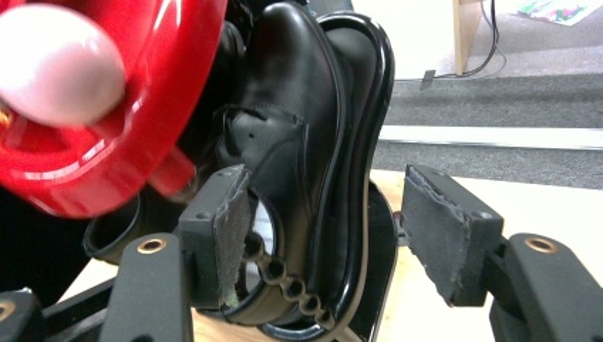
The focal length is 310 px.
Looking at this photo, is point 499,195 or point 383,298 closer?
point 383,298

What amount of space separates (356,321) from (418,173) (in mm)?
279

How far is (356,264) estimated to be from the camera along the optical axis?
24.2cm

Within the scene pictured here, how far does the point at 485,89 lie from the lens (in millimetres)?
1371

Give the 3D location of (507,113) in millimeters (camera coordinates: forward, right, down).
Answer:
(1248, 843, -237)

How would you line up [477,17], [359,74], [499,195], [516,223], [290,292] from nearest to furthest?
[290,292], [359,74], [516,223], [499,195], [477,17]

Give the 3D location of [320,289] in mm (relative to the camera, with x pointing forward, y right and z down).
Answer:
(231, 16, 88)

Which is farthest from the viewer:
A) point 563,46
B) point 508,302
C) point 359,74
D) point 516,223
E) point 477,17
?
point 477,17

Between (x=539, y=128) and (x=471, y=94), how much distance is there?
0.328 m

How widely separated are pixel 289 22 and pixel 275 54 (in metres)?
0.029

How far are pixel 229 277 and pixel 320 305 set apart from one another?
0.169 meters

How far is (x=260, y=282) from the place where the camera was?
19.1cm

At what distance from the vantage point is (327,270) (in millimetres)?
239

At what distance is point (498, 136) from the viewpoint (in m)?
1.196

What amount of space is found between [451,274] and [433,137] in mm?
1372

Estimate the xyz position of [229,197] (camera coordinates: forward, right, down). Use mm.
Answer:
(81, -18, 7)

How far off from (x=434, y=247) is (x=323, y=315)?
17.6 cm

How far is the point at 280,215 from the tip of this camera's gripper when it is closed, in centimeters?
10.2

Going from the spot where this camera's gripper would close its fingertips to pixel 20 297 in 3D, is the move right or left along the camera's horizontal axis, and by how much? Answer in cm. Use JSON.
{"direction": "left", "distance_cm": 6.2}

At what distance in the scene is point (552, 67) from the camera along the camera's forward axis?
4.264 ft

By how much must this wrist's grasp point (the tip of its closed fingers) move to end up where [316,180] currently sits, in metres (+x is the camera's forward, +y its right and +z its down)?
(0.131, 0.004, -0.001)

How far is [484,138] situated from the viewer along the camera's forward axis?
3.994 feet

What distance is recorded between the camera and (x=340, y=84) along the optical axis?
0.850 feet

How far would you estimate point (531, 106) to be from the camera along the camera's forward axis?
48.14 inches

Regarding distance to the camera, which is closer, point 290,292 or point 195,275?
point 195,275

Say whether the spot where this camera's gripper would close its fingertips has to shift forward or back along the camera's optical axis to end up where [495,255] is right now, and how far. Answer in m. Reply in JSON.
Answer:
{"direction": "back", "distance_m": 0.043}

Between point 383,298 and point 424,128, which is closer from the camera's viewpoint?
point 383,298
